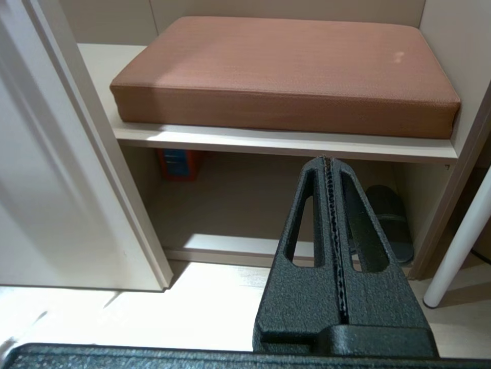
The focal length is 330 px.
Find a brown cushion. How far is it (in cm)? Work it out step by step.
Position in the image: (346, 77)
Endpoints: (127, 66), (449, 83)
Span in pixels = √((449 − 127)² + (83 − 66)²) = 322 px
Actual span ≈ 65.5 cm
Distance from the camera = focal length × actual span ÷ span in pixels = 330 × 65.5 ÷ 322 = 67.1 cm
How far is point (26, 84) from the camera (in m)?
0.487
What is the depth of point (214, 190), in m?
1.050
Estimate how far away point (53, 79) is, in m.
0.480
